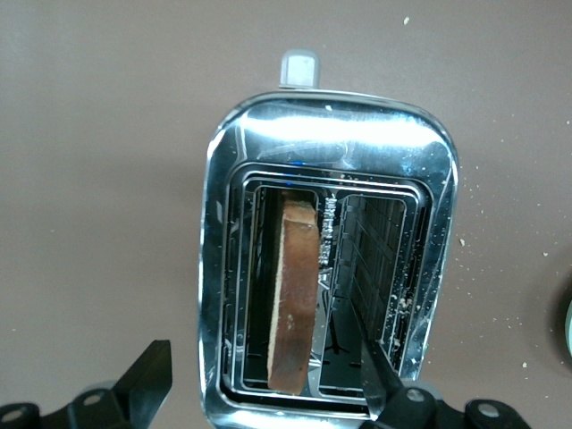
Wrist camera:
(1) Robot, is the toaster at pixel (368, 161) under 20 cm from your finger tips?
1: Yes
2: No
Solution: 1
(2) Looking down from my wrist, is the bread slice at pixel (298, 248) off to my left?
1: No
2: Yes
Solution: 1
(3) The bread slice: how far above or below the gripper axis, as the wrist camera sees it?
1: up: 5 cm
2: down: 5 cm
Solution: 1
(4) What's the depth to the bread slice?
1: 8 cm
2: 17 cm
3: 11 cm
4: 26 cm
Solution: 2
